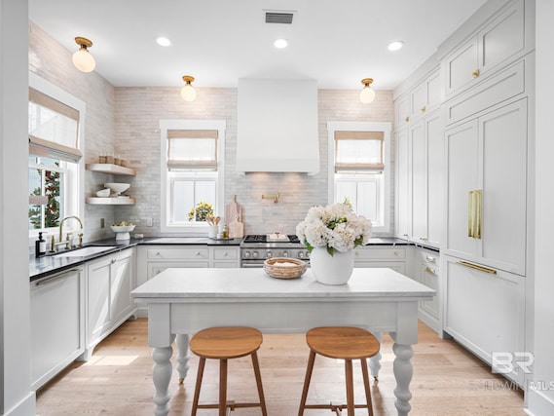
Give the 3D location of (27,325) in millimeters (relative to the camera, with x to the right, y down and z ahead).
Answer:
(-1580, 747, 1808)

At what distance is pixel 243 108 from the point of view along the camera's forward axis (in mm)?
3743

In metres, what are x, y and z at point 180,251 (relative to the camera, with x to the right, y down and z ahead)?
(-1.18, 0.54, 3.48)

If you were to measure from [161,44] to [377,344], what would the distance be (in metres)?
3.37

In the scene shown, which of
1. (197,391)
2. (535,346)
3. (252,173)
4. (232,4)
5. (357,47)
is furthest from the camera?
(252,173)

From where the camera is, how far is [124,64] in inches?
136

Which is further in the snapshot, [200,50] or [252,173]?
[252,173]

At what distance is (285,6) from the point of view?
2439 millimetres

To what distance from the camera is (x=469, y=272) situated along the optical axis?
2.57 m

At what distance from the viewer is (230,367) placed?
242cm

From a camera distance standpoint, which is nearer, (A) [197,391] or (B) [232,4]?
(A) [197,391]

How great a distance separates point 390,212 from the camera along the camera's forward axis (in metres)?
4.20

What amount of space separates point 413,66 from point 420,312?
3024 millimetres

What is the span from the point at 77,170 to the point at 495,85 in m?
4.23

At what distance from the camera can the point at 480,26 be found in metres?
2.43

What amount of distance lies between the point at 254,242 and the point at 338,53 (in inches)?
94.7

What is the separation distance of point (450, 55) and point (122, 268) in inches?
162

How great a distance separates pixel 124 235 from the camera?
12.0ft

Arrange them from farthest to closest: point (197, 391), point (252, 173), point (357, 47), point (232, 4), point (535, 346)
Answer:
point (252, 173) > point (357, 47) > point (232, 4) > point (535, 346) > point (197, 391)

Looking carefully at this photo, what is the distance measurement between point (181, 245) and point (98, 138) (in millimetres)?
1772

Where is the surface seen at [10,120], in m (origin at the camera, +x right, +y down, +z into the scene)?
(-1.57, -0.52, 1.68)

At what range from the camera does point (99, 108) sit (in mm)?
3694

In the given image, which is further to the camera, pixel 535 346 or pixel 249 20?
pixel 249 20
